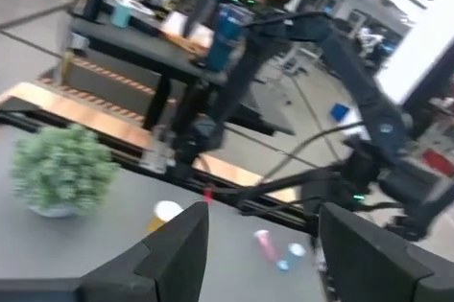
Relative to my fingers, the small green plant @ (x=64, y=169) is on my left.
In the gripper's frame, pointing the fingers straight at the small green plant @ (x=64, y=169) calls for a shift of 24.8 cm left and 10.0 cm down.
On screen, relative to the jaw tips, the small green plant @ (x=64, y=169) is higher.
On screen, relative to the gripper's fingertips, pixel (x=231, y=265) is lower.
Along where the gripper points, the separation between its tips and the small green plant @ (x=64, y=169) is 29.8 cm.
